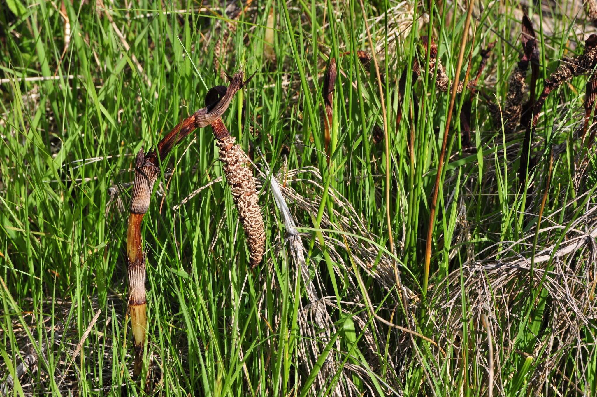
Prompt: Looking at the dried cone spike located at (x=241, y=190), how wide is it, in millimetres? Number only.
Response: 13

Prompt: How long do you think the dried cone spike located at (x=241, y=190) is, in millimetres? Number only.
Response: 78

